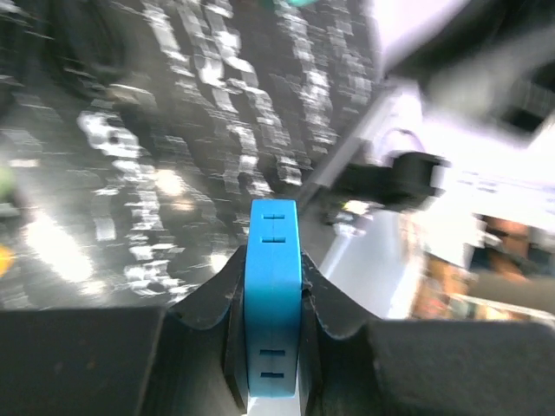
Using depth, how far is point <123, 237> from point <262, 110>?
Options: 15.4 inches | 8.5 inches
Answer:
8.5 inches
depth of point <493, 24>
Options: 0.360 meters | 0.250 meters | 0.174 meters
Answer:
0.174 meters
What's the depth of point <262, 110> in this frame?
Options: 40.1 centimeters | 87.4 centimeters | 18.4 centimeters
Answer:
40.1 centimeters
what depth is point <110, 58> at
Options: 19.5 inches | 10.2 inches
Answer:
10.2 inches
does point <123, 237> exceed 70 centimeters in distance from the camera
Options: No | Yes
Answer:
No
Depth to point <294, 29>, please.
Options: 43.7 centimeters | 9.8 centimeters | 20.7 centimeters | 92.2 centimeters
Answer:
43.7 centimeters
